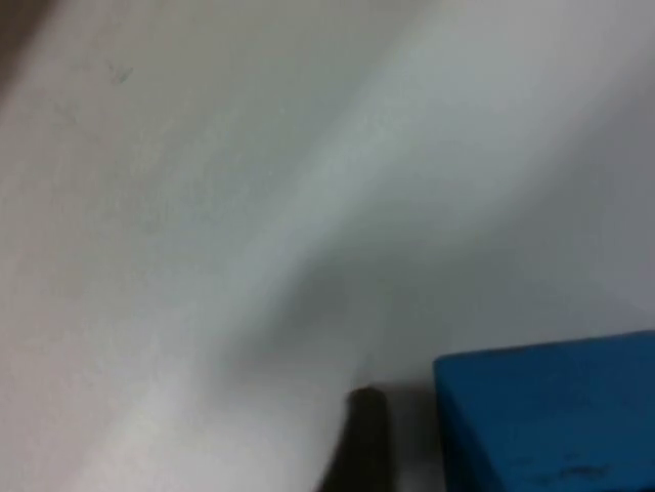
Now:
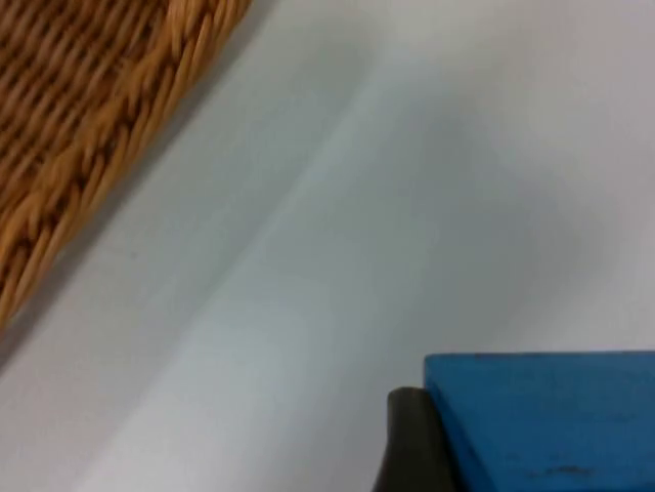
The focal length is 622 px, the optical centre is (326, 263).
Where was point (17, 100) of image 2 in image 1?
out of view
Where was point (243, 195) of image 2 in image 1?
out of view
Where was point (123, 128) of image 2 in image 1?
out of view
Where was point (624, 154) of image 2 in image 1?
out of view
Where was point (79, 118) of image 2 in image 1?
out of view
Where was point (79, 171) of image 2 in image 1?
out of view
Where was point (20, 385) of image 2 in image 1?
out of view
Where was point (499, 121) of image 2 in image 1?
out of view
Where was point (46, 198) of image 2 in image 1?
out of view
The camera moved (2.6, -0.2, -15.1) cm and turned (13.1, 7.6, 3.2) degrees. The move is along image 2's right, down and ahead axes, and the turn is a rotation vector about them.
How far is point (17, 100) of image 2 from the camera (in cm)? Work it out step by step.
Same point in image 1: out of view, so can't triangulate
Depth ≈ 24.7 cm
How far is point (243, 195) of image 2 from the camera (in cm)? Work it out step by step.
Same point in image 1: out of view, so can't triangulate
Depth ≈ 26.9 cm
